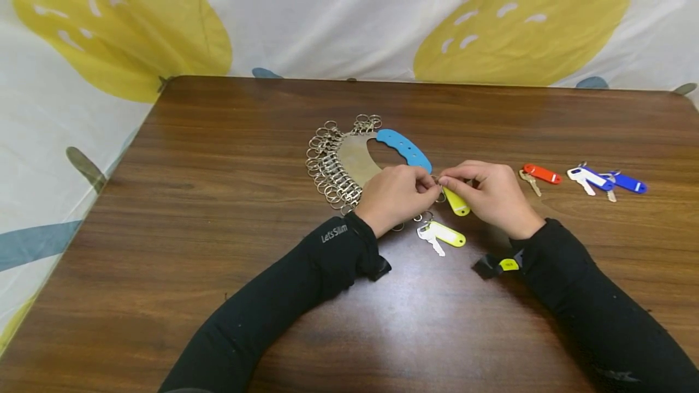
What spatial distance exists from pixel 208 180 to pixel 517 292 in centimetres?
47.7

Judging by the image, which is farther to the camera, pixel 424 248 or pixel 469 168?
pixel 424 248

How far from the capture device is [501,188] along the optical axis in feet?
1.047

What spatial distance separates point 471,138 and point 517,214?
0.214m

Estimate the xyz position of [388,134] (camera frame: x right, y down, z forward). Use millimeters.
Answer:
(60, -120, 484)

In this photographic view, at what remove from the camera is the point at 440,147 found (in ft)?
1.549

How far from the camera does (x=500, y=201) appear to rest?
12.59 inches

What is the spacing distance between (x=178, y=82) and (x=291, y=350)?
0.584m

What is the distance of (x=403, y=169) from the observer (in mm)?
341

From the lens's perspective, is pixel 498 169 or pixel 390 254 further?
pixel 390 254

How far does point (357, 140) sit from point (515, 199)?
0.264 metres

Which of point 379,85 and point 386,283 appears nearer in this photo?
point 386,283

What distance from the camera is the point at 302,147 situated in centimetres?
47.4

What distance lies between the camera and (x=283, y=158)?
46.2 centimetres

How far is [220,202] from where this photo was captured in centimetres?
42.5

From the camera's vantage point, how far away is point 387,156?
464 mm

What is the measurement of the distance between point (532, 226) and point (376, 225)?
0.172 meters

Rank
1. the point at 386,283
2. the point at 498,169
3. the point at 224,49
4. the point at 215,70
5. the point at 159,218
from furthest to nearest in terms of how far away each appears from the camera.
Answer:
the point at 215,70, the point at 224,49, the point at 159,218, the point at 386,283, the point at 498,169

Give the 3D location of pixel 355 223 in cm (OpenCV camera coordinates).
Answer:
(0.2, 3.1, 31.4)

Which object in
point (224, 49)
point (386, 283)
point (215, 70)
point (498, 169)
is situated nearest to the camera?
point (498, 169)

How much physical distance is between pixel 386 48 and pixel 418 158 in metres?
0.212

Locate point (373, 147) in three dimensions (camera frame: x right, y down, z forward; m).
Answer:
(0.032, -0.093, 0.473)

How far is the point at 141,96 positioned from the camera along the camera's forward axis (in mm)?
508
